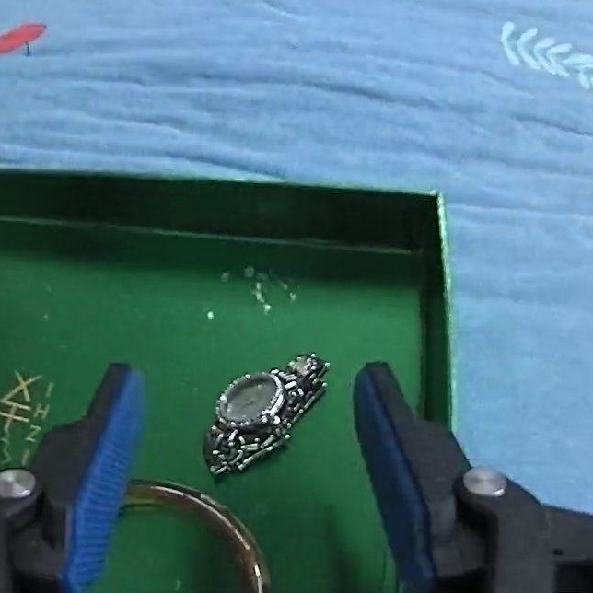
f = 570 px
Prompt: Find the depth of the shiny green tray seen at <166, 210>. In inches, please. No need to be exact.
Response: 9

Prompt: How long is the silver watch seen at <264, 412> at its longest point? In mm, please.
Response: 50

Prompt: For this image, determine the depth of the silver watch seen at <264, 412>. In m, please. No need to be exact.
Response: 0.17

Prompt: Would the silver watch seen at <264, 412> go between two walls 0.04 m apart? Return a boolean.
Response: true

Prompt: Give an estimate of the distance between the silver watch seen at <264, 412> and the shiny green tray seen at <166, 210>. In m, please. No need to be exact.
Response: 0.10

